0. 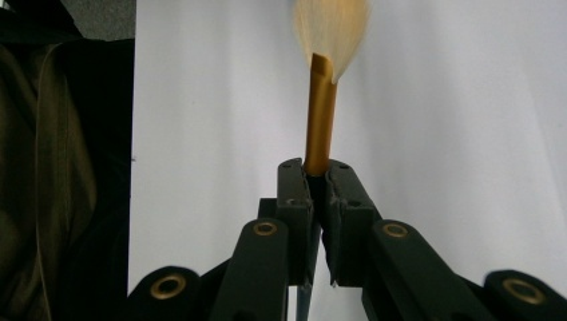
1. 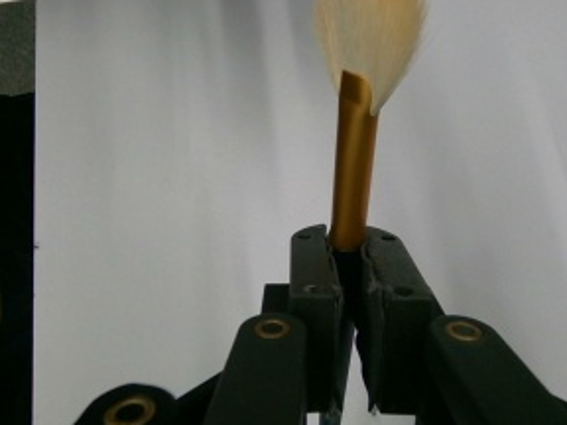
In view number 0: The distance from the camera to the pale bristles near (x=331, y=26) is 8.1 cm.
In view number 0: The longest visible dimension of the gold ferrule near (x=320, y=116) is 3.9 cm.
